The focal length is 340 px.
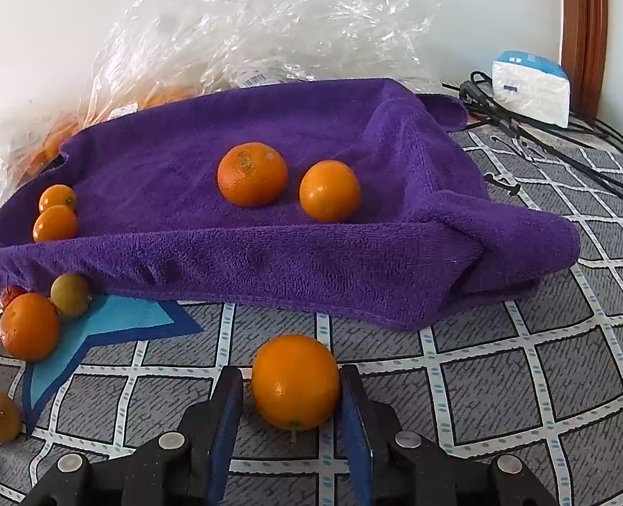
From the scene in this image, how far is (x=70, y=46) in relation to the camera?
0.351 metres

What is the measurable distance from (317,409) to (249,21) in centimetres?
41.2

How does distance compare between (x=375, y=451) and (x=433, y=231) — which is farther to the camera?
(x=433, y=231)

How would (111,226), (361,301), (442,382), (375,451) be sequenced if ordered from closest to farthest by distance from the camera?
(375,451) < (442,382) < (361,301) < (111,226)

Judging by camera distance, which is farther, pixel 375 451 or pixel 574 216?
pixel 574 216

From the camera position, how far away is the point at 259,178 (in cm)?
18.3

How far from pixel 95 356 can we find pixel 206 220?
101 millimetres

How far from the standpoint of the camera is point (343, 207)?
0.549ft

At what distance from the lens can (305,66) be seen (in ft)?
1.037

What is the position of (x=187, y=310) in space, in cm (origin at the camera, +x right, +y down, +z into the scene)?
(-5.9, 2.7, 15.5)

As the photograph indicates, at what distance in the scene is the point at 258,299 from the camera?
0.148 m

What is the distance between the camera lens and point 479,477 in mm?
62

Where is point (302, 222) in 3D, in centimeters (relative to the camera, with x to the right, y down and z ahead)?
(-0.5, -1.6, 18.2)

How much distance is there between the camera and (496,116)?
27.6 cm

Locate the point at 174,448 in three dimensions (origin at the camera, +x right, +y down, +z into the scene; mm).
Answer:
(-32, 45, 66)

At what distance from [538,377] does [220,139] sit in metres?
0.286

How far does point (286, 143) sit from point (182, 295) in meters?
0.154

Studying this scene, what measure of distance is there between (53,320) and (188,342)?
0.082 metres

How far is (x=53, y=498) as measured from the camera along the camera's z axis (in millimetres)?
42

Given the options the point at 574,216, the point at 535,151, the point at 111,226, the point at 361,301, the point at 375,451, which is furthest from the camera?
the point at 535,151

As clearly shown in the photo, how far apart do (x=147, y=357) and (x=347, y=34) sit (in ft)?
1.197

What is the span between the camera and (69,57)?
362mm
